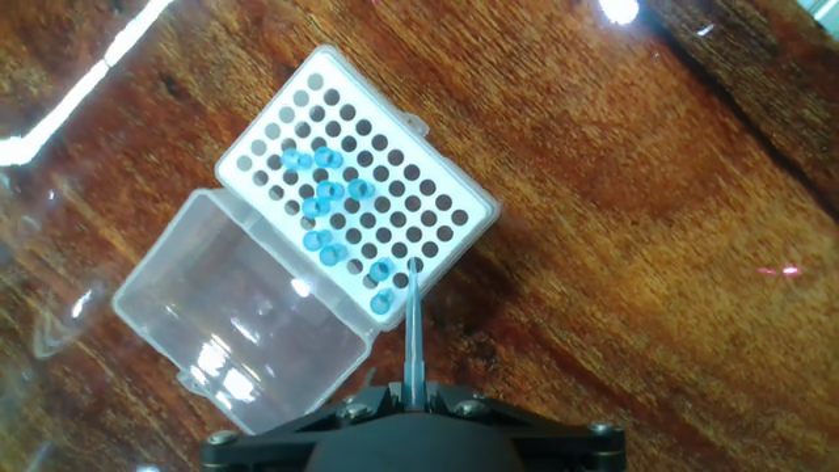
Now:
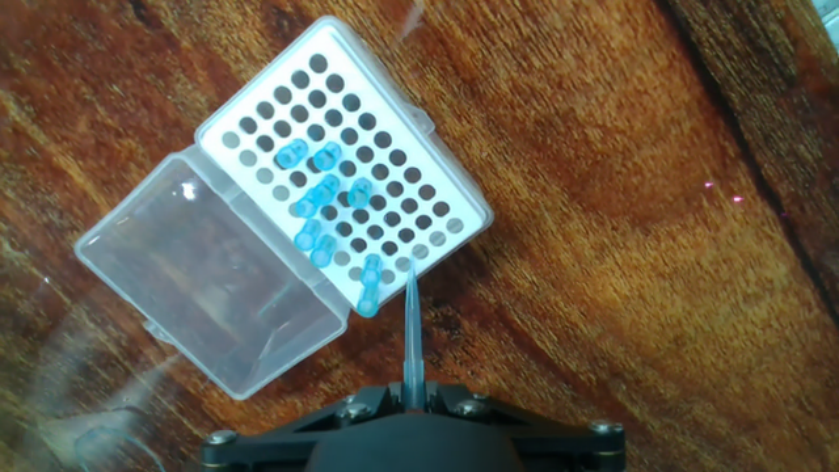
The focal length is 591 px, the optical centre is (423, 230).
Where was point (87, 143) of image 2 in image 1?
[128, 212]
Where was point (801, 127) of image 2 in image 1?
[799, 92]
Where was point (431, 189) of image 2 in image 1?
[431, 183]
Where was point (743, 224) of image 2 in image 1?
[769, 200]
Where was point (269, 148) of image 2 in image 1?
[278, 166]
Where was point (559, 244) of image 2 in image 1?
[581, 248]
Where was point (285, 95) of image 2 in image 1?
[288, 114]
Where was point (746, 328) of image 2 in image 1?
[808, 315]
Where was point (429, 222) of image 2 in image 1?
[434, 217]
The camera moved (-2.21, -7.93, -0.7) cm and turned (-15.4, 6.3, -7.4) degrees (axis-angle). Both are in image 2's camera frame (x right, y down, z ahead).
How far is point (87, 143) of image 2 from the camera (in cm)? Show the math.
Same point in image 1: (128, 212)
Lens distortion: small
Corrected for the turn = (128, 212) rotated by (15.4, -6.3, 7.4) degrees = (38, -7)
Parallax in y = -7 − 143 = -150 px
Pixels from centre = -7 − 230 = -237 px
Depth = (focal length × move down − pixels from centre × move ahead) / parallax = (591 × (-7.93) − (-237) × (-0.7)) / (-150) = (-4686.63 − 165.9) / (-150) = -4852.53 / (-150) = 32.4 cm
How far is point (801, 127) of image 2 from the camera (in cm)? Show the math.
Same point in image 1: (799, 92)
Lens distortion: small
Corrected for the turn = (799, 92) rotated by (15.4, -6.3, 7.4) degrees = (767, -26)
Parallax in y = -26 − 127 = -153 px
Pixels from centre = -26 − 230 = -256 px
Depth = (focal length × move down − pixels from centre × move ahead) / parallax = (591 × (-7.93) − (-256) × (-0.7)) / (-153) = (-4686.63 − 179.2) / (-153) = -4865.83 / (-153) = 31.8 cm
